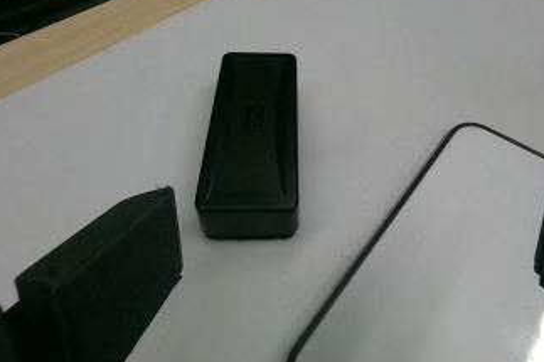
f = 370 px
In this image, is the eraser narrower than 2.3 cm?

no

Estimate the distance from the camera to the eraser. Answer in cm.

19.6 cm

